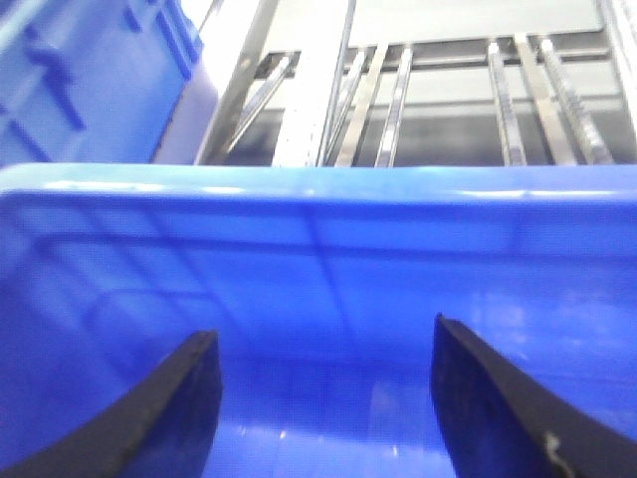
What's the distance between the gripper's fingertips and the blue crate at (321, 273)? Give it in cm. Tell me briefly.
=> The blue crate at (321, 273) sits 9.2cm from the gripper's fingertips.
